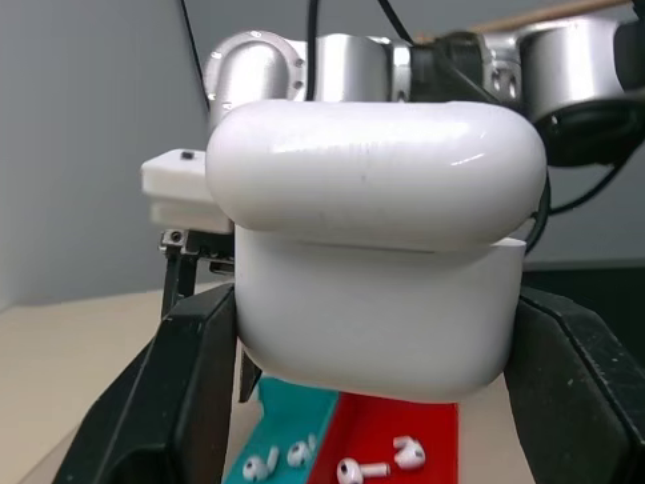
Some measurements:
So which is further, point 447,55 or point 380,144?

point 447,55

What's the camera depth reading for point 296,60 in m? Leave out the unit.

0.317

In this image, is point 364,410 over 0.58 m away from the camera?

No.

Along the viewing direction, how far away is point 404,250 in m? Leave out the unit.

0.084

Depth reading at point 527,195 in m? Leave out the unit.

0.074

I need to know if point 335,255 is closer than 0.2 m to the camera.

Yes.

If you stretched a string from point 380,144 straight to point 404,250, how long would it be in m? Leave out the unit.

0.019

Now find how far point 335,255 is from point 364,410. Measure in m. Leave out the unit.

0.297

